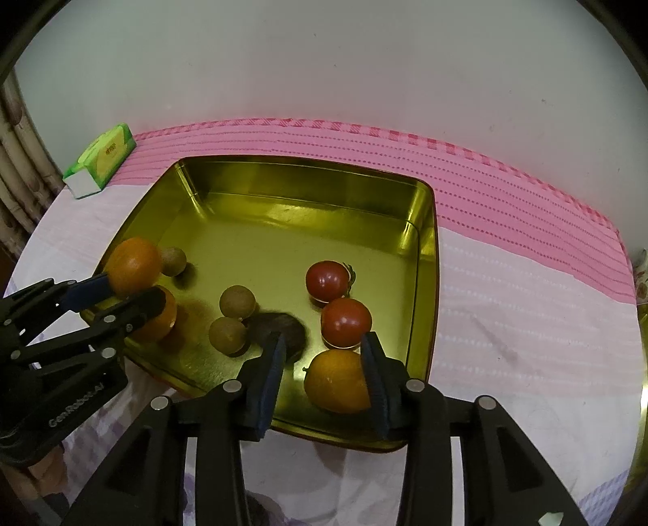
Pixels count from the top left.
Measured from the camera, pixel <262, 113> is 31.0 cm away.
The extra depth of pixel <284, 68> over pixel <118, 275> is 12.3 cm.
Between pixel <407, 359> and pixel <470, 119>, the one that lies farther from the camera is pixel <470, 119>.
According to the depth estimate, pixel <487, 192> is 23.0 cm from the camera.
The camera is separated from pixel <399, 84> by 23.0 cm.
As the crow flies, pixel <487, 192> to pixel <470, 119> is 10.5 cm.
